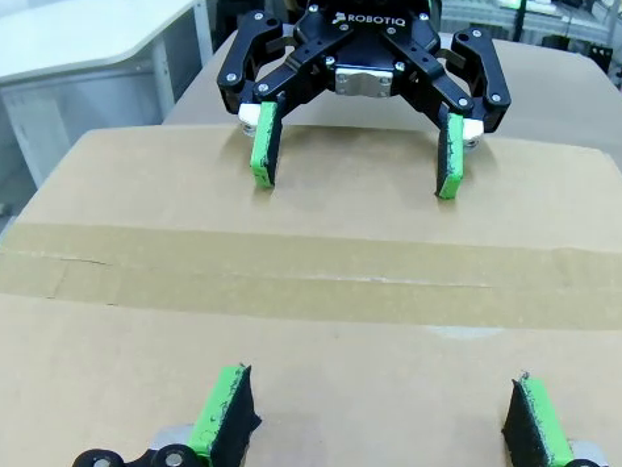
Find the distance between the spot at (187, 415) and the spot at (191, 392). I need it in centimetres.
Answer:
about 0.8 cm
In terms of distance to the camera, which is greater: the spot at (425, 83) or the spot at (182, 407)?
Answer:
the spot at (425, 83)
From where this photo was taken, how far away is the spot at (191, 392)? I need it in centimetres.
Answer:
about 14.6 cm
Report the depth value at the spot at (187, 415). I need it in centimetres.
Answer:
about 14.0 cm
Where along the depth axis is the spot at (133, 415), counting from the camera? I need it in centimetres.
Answer:
about 14.0 cm
Estimate how far the spot at (425, 83) lies from the spot at (133, 415) in the physical scene. I need it in centimetres.
Answer:
about 20.5 cm
